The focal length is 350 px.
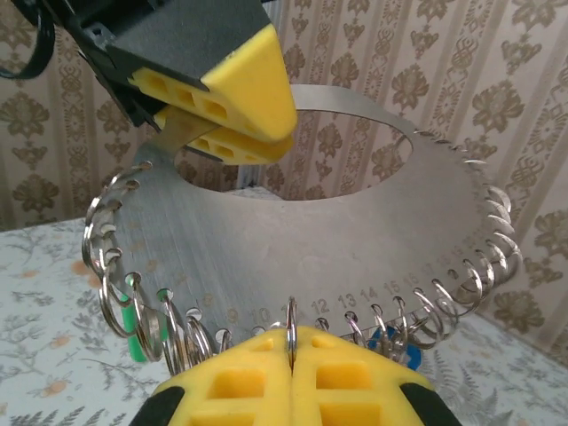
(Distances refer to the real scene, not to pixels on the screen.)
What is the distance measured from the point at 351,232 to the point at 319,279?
24 mm

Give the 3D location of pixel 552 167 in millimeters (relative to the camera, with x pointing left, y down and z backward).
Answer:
(-358, -61, -462)

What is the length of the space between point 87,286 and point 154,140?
38.4 centimetres

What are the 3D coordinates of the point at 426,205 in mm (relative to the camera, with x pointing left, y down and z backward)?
(-57, -3, -141)

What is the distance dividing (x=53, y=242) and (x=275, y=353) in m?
0.565

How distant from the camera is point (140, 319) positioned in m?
0.092

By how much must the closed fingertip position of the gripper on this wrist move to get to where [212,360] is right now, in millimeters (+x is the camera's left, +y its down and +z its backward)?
(17, -4, 20)

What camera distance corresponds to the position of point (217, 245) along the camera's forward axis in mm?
114

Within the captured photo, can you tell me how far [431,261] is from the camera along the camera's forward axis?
0.124m

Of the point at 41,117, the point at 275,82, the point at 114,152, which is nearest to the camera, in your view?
the point at 275,82

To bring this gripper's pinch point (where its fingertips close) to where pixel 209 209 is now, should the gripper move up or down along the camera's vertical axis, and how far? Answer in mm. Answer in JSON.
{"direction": "up", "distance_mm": 37}

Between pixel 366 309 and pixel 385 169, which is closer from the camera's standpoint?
pixel 366 309

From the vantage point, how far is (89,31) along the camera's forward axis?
0.391 ft

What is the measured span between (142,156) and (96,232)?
40mm

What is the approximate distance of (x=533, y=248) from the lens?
1.617 feet

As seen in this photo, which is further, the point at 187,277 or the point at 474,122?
the point at 474,122

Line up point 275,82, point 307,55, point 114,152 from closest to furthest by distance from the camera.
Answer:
point 275,82, point 114,152, point 307,55

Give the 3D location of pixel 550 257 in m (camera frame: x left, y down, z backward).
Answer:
(-0.370, 0.063, -0.480)

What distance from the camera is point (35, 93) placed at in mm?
547

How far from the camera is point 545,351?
0.504m

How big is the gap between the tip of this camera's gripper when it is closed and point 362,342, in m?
0.021

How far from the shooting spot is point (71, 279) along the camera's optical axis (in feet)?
1.498

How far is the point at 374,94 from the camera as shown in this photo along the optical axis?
0.632 meters

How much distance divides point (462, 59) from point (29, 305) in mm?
672

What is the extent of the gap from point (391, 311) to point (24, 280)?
1.641ft

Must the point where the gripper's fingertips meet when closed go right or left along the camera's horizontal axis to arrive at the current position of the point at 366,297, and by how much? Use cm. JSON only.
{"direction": "right", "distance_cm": 2.4}

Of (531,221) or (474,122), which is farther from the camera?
(474,122)
